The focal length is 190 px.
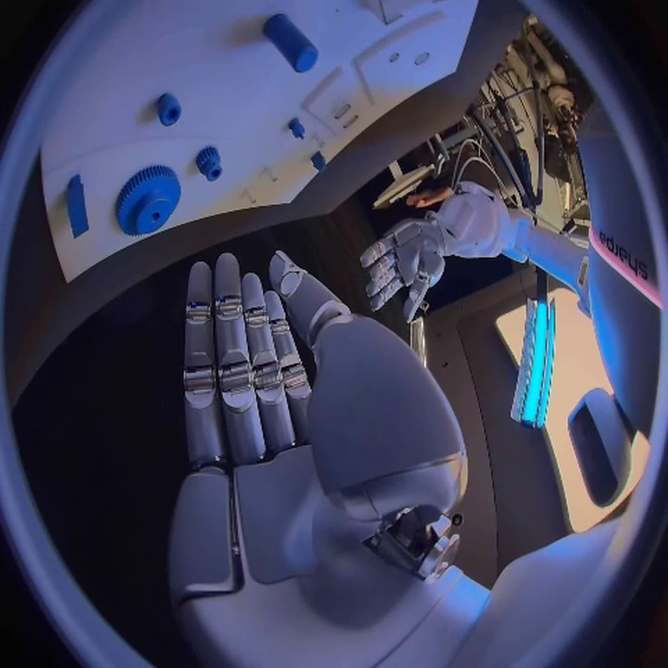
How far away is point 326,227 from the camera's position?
122.2 centimetres

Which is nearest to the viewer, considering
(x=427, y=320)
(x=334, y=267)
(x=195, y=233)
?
(x=195, y=233)

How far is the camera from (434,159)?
3.564 feet

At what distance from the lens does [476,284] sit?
2518 millimetres

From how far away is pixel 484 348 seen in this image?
1.81m

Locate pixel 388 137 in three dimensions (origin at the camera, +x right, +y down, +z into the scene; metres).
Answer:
(0.141, -0.364, 0.327)

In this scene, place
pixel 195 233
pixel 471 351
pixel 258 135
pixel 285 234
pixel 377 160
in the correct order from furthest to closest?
pixel 471 351, pixel 285 234, pixel 377 160, pixel 195 233, pixel 258 135

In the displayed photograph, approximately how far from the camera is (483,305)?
226.8cm

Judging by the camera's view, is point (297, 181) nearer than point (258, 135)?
No

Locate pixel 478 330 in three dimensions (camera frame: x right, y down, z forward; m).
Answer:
(2.038, -0.045, 2.066)

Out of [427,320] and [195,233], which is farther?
[427,320]

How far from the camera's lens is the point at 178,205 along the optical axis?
0.476 feet

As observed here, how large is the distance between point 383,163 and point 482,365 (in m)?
2.11

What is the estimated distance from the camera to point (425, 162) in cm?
124.4

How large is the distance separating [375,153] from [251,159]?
1.223 feet

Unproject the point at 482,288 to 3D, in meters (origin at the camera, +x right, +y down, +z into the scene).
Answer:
(2.606, -0.620, 2.498)

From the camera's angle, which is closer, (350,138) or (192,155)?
(192,155)

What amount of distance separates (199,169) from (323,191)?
1.312 feet

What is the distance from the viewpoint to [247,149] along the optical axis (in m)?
0.15

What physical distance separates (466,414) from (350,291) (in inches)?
59.20

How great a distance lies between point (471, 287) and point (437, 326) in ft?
2.79

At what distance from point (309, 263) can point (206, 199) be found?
0.79m

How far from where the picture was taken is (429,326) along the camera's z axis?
2864 millimetres
